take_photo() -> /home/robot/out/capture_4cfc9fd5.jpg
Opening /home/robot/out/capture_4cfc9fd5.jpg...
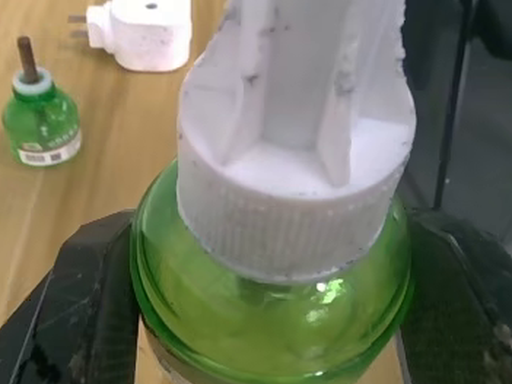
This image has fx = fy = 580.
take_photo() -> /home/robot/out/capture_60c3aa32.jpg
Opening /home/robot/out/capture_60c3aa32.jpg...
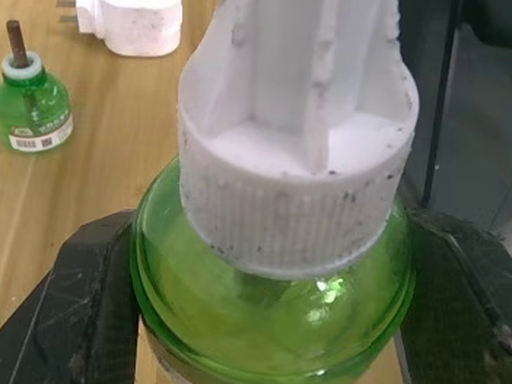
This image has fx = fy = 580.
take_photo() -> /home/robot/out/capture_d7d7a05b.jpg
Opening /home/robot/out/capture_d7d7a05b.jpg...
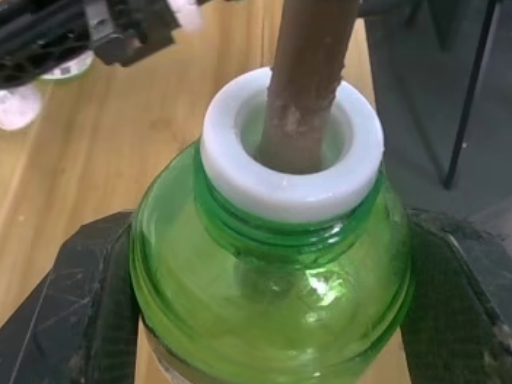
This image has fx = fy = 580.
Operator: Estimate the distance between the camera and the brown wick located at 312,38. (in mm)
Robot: Roughly 59 millimetres from the viewpoint.
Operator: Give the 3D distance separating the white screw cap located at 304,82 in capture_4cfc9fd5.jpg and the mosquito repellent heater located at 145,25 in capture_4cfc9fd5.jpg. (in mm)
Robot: I get 349 millimetres.
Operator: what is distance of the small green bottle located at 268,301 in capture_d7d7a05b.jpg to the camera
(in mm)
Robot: Around 74 millimetres.
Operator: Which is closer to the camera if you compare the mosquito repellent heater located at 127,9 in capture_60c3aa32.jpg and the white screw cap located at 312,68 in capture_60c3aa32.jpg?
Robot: The white screw cap is nearer the lens.
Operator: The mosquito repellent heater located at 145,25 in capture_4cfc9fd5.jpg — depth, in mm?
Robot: The mosquito repellent heater located at 145,25 in capture_4cfc9fd5.jpg sits about 380 millimetres away.
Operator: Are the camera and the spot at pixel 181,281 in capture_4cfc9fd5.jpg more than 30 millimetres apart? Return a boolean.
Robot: True
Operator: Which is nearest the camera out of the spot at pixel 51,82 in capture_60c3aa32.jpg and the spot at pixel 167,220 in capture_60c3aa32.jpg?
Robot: The spot at pixel 167,220 in capture_60c3aa32.jpg is closer.
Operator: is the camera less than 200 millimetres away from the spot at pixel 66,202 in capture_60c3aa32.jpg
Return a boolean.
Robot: False
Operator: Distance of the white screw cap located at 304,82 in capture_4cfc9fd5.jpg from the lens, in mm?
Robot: Estimated at 56 millimetres.
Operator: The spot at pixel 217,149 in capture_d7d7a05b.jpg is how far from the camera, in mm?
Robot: 68 millimetres from the camera.
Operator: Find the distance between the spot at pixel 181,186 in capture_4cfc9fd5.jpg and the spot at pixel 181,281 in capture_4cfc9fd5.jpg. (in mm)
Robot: 14 millimetres or so.
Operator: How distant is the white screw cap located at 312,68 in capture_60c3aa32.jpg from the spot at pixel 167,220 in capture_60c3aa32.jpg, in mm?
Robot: Best guess: 31 millimetres.
